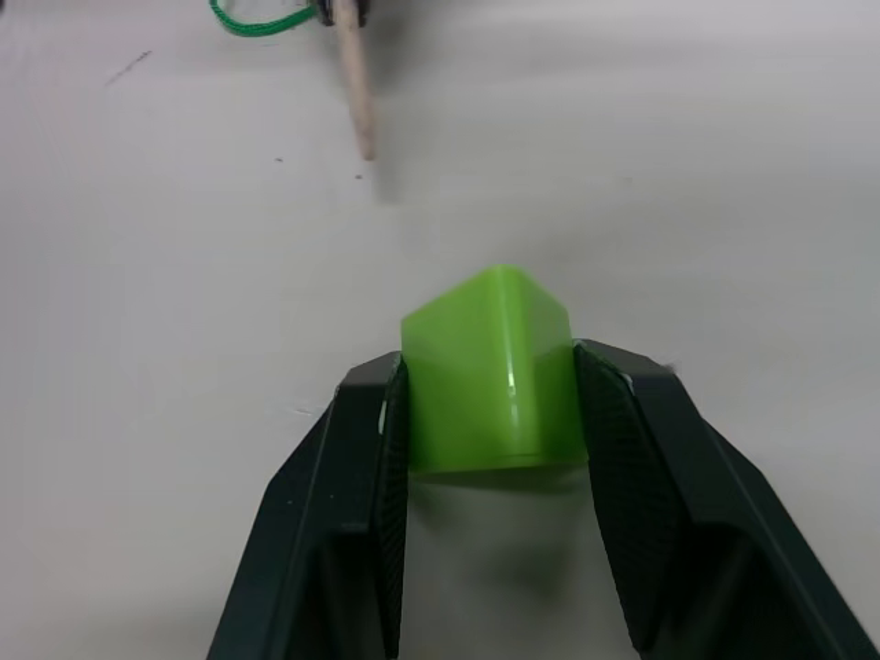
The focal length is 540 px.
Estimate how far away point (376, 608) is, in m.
0.06
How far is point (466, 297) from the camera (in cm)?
8.5
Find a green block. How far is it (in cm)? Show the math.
Position in the image: (487, 347)
Edges: (484, 271), (498, 468)
Apparent span = √((498 − 484)² + (468 − 271)²) = 197 px
Real span ≈ 3.0 cm
Distance = focal length × real span / apparent span = 540 × 3.0 / 197 = 8.2 cm
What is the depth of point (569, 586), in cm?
8.5
